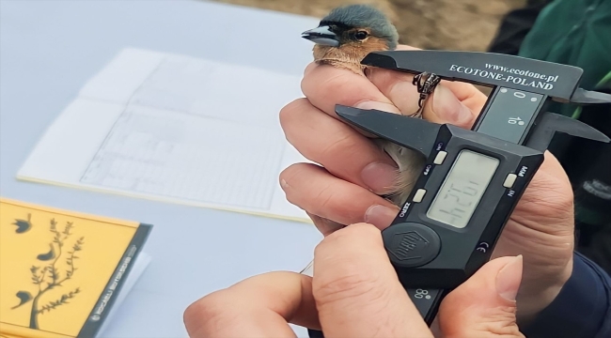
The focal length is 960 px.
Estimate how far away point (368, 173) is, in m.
0.24
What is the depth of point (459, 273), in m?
0.19
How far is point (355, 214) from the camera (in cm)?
23.4
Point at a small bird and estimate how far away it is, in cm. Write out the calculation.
Location: (349, 53)
Edge pixels: (341, 7), (409, 192)
Span in the image = sqrt((409 - 341)**2 + (192 - 7)**2) = 197 px
True span ~ 5.8 cm
Depth = focal length * true span / span in the image = 960 * 5.8 / 197 = 28.3 cm
